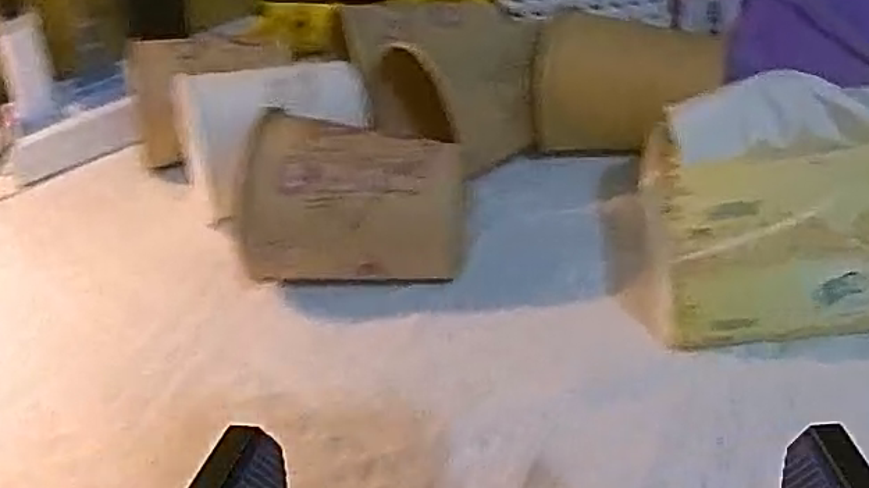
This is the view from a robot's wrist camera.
Split the photo with one vertical cut so the yellow tissue pack and the power strip land in different parts: is the power strip in the right or left part?
left
Is the claim 'the power strip is not on the left side of the photo' correct?
no
Sorting items by how far they are from the camera, closest first, does the power strip come after the yellow tissue pack?
yes
If a portrait-mode effect kept the foreground crisp and blurred the background, which of the yellow tissue pack or the power strip would end up sharper?
the yellow tissue pack
If a vertical line swept across the image from right to left, which would it hit last: the yellow tissue pack or the brown printed cup?
the brown printed cup
